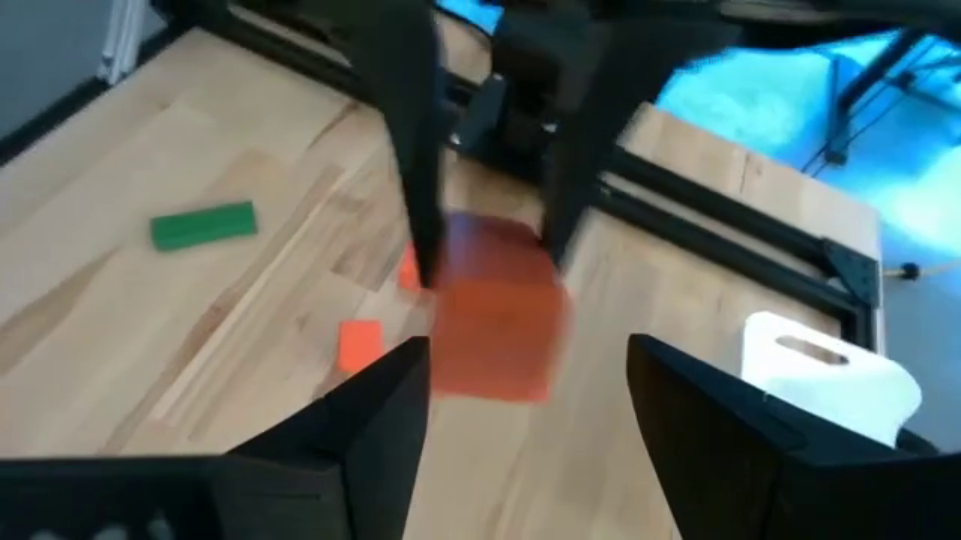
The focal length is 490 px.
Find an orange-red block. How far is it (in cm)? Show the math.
Location: (499, 291)
Opposite edges: (436, 300), (565, 317)
Apparent size = √((565 - 436)² + (317 - 300)²) = 130 px
Real size ≈ 3.1 cm
Depth = focal length · real size / apparent size = 490 · 3.1 / 130 = 11.7 cm
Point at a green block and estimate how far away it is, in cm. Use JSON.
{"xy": [215, 224], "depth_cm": 38.9}
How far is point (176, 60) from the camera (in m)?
0.48
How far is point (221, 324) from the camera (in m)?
0.36
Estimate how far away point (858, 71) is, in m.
2.28
